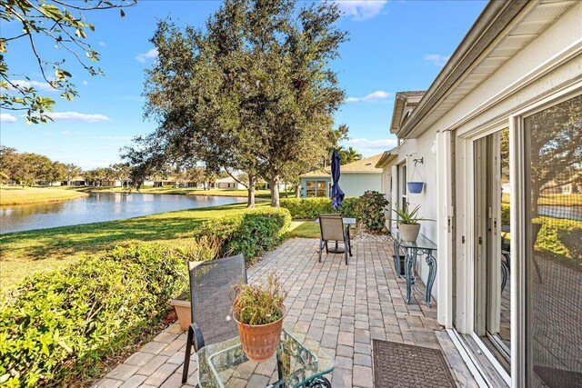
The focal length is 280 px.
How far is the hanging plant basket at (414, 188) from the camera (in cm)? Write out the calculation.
Edge pixels: (407, 187), (423, 187)
True size ≈ 30.8 cm
Apparent size = 423 − 407 = 16 px
Depth = focal length × true size / apparent size = 280 × 30.8 / 16 = 539.0 cm
